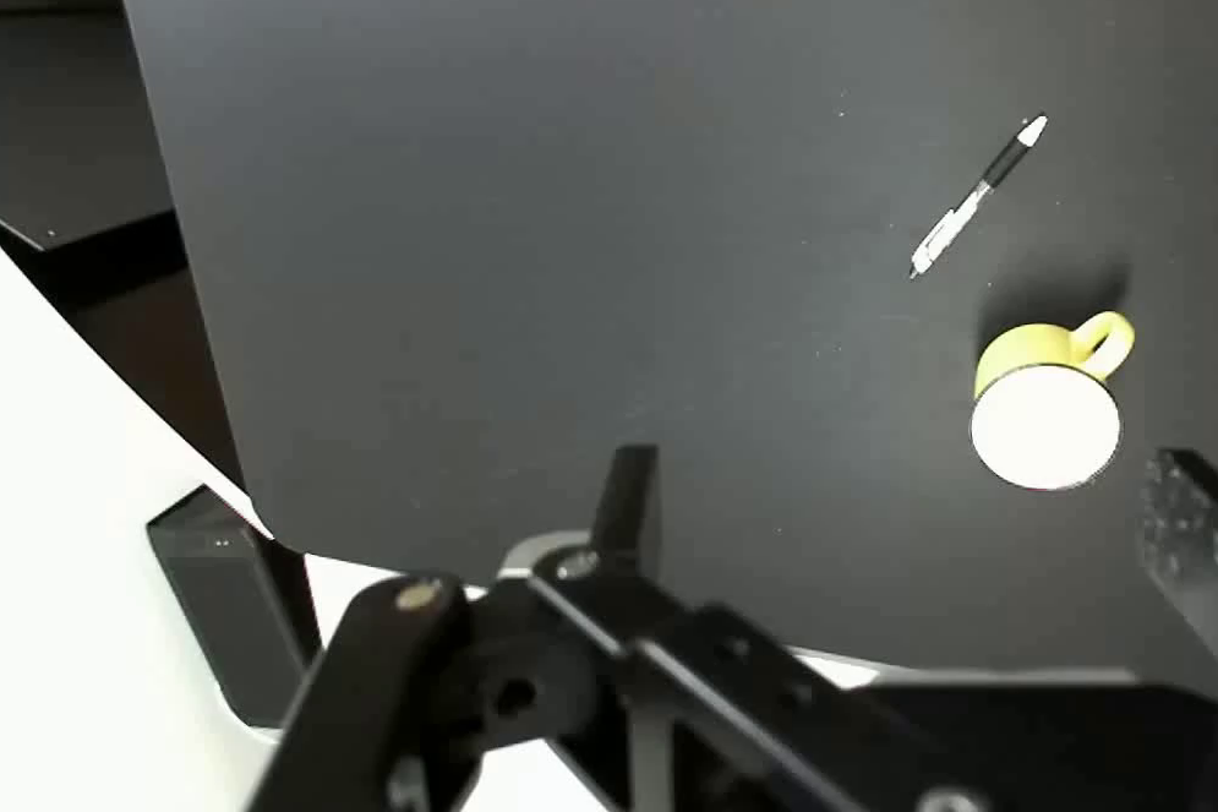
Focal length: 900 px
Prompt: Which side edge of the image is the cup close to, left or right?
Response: right

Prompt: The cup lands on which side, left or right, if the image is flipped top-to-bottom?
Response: right

